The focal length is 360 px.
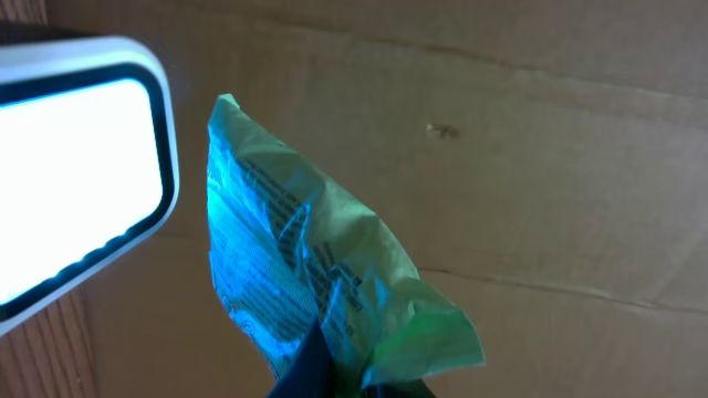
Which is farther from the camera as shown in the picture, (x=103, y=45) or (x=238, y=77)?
(x=238, y=77)

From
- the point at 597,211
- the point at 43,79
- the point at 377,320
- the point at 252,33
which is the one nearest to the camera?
the point at 377,320

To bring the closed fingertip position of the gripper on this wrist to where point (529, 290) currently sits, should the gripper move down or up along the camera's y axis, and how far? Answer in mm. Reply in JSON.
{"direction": "down", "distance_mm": 31}

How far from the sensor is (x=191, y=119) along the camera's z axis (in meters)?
0.217

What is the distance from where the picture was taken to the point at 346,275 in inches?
3.05

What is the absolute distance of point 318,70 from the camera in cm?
20.7

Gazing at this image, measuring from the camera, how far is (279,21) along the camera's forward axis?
19.8 cm

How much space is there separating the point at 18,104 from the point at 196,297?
0.194 m

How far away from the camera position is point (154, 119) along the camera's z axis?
140mm

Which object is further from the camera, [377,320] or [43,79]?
[43,79]

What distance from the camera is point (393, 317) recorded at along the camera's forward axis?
0.071m

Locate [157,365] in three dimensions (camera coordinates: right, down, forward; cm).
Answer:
(-15.5, 13.5, 28.5)

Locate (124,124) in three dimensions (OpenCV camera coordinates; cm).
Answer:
(-8.2, -2.6, 12.9)

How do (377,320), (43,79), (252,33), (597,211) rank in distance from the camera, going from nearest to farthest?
(377,320) < (43,79) < (252,33) < (597,211)

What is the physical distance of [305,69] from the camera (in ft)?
0.679

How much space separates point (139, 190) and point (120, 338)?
7.70 inches

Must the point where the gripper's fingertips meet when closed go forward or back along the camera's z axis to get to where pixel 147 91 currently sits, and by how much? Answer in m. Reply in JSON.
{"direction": "forward", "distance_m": 0.038}

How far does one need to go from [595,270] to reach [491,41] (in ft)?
0.564

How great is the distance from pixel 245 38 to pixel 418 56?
0.099 metres

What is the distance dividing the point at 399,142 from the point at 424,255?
3.20 inches

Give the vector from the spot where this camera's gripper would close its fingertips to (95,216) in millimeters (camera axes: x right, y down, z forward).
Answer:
(-93, -28, 35)

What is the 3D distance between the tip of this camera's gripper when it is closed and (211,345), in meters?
0.227

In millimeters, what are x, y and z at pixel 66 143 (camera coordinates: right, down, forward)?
(-90, -17, 112)

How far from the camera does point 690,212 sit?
231 mm

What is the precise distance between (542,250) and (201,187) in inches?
9.11

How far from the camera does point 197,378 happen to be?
11.39 inches

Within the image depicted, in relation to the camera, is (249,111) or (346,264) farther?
(249,111)
